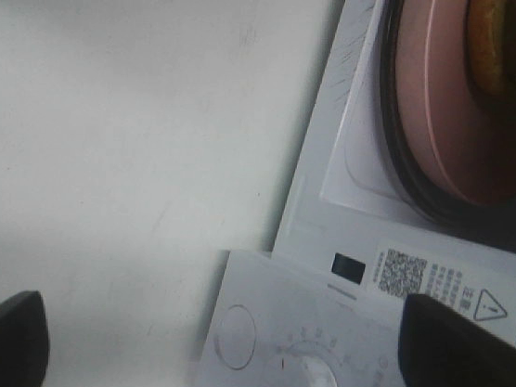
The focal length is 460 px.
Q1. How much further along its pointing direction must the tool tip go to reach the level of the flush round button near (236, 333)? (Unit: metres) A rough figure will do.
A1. Approximately 0.14 metres.

